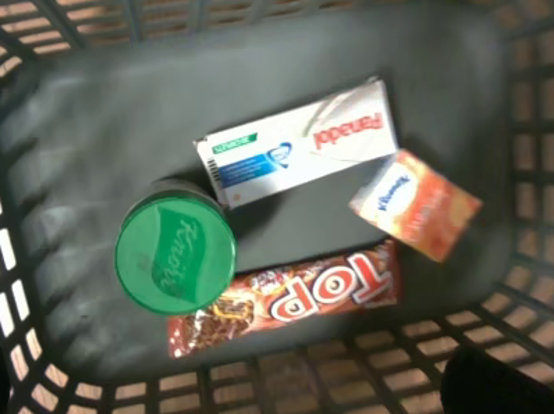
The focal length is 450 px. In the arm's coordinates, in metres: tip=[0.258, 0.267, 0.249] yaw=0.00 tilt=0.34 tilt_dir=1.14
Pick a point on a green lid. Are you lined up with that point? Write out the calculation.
Green lid: at (177, 245)
Going straight down, the gripper lands at: (183, 246)
Gap right in the picture ≈ -0.002 m
Gap up in the picture ≈ 0.000 m
Picture right, in the arm's axes = (cos(yaw), sin(yaw)) = (cos(0.00), sin(0.00)) = (1.000, 0.000)
Picture up, in the arm's axes = (-sin(yaw), cos(yaw)) = (0.000, 1.000)
Move = gap right × picture right + gap up × picture up = -0.002 × (1.000, 0.000) + 0.000 × (0.000, 1.000) = (-0.002, 0.000) m
Goal = tip + move = (0.258, 0.267) + (-0.002, 0.000) = (0.256, 0.267) m
Distance to move = √((-0.002)² + 0.000²) = 0.002 m
Lined up (within 0.02 m)? 0.002 < 0.02, so yes
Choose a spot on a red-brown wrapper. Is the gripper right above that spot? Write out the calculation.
Red-brown wrapper: at (344, 284)
Going straight down, the gripper lands at: (183, 246)
Gap right in the picture ≈ 0.120 m
Gap up in the picture ≈ -0.052 m
Picture right, in the arm's axes = (cos(yaw), sin(yaw)) = (cos(0.00), sin(0.00)) = (1.000, 0.000)
Picture up, in the arm's axes = (-sin(yaw), cos(yaw)) = (0.000, 1.000)
Move = gap right × picture right + gap up × picture up = 0.120 × (1.000, 0.000) + (-0.052) × (0.000, 1.000) = (0.120, -0.052) m
Goal = tip + move = (0.258, 0.267) + (0.120, -0.052) = (0.378, 0.215) m
Distance to move = √(0.120² + (-0.052)²) = 0.131 m
Lined up (within 0.02 m)? 0.131 ≥ 0.02, so no
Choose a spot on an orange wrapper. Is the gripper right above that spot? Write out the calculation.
Orange wrapper: at (411, 203)
Going straight down, the gripper lands at: (183, 246)
Gap right in the picture ≈ 0.160 m
Gap up in the picture ≈ 0.007 m
Picture right, in the arm's axes = (cos(yaw), sin(yaw)) = (cos(0.00), sin(0.00)) = (1.000, 0.000)
Picture up, in the arm's axes = (-sin(yaw), cos(yaw)) = (0.000, 1.000)
Move = gap right × picture right + gap up × picture up = 0.160 × (1.000, 0.000) + 0.007 × (0.000, 1.000) = (0.160, 0.007) m
Goal = tip + move = (0.258, 0.267) + (0.160, 0.007) = (0.418, 0.274) m
Distance to move = √(0.160² + 0.007²) = 0.160 m
Lined up (within 0.02 m)? 0.160 ≥ 0.02, so no
